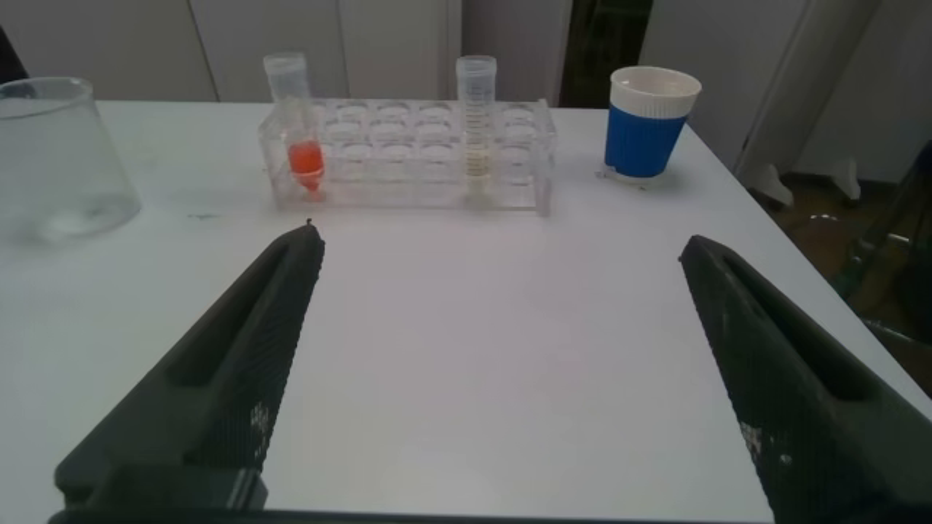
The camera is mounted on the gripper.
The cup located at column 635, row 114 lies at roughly 41.3 cm from the camera.
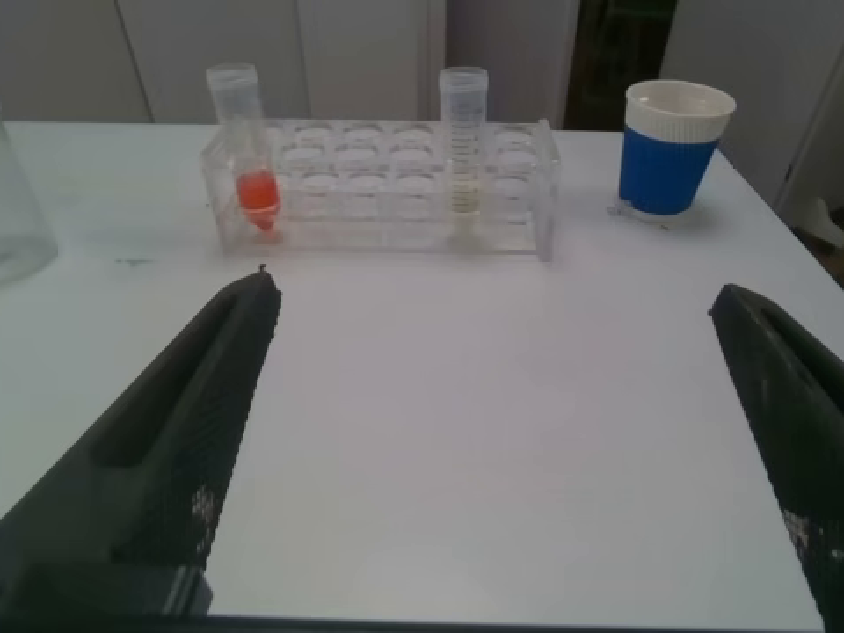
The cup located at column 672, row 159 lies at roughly 42.0 cm from the camera.
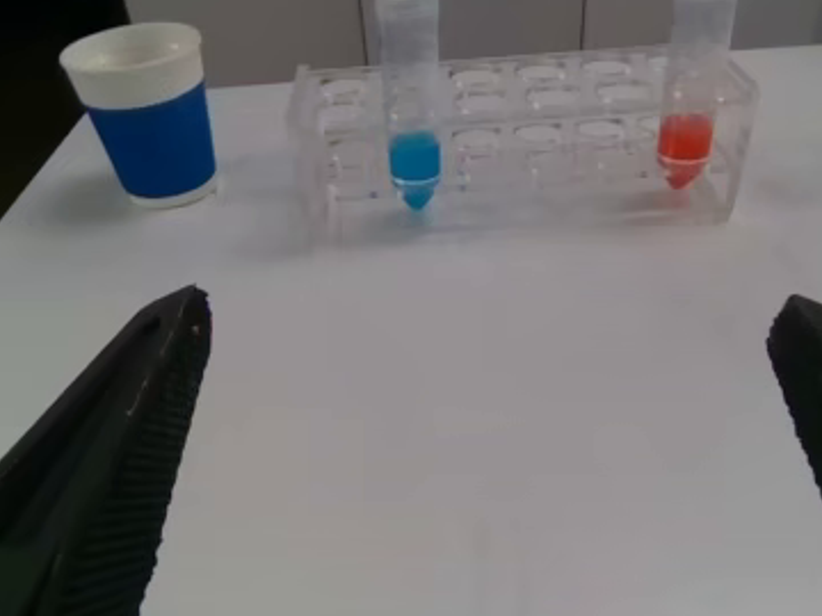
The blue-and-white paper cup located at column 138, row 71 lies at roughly 39.5 cm from the camera.
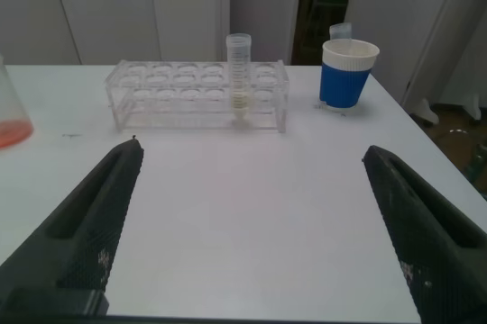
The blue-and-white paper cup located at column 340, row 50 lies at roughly 43.6 cm from the camera.
